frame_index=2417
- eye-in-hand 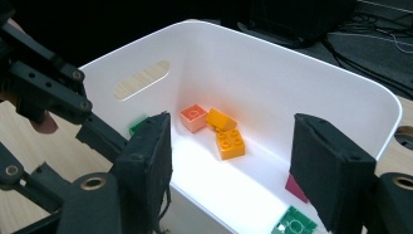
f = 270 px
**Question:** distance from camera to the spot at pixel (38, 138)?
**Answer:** 41 cm

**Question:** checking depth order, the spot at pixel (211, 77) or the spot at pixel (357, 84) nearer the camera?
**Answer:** The spot at pixel (357, 84)

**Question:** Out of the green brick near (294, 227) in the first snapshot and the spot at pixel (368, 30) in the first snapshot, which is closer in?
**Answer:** The green brick near (294, 227) in the first snapshot

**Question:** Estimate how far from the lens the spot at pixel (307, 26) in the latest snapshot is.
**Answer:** 168 cm

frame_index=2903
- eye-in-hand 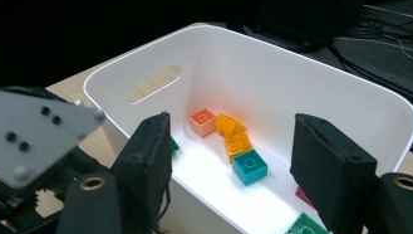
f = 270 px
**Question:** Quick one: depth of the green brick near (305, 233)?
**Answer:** 27 cm

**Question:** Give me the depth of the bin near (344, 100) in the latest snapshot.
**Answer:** 26 cm

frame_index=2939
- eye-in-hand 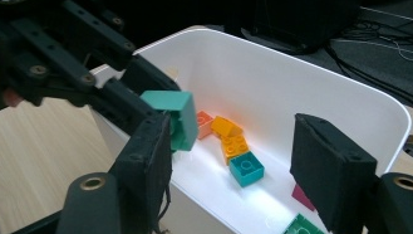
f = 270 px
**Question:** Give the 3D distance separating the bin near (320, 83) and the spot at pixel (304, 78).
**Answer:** 2 cm

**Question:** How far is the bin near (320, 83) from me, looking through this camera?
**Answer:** 27 cm

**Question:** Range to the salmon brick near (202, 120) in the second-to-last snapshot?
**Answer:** 39 cm

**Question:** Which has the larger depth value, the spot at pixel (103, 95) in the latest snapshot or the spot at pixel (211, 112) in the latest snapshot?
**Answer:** The spot at pixel (211, 112) in the latest snapshot

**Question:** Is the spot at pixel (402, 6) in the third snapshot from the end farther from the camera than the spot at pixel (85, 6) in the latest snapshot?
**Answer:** Yes

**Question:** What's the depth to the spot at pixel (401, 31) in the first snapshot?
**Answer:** 184 cm

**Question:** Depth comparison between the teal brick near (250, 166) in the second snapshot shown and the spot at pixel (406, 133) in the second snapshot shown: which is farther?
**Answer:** The teal brick near (250, 166) in the second snapshot shown

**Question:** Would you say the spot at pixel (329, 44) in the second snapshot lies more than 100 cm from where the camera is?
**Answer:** Yes

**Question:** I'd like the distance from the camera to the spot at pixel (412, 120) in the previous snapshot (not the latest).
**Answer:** 20 cm

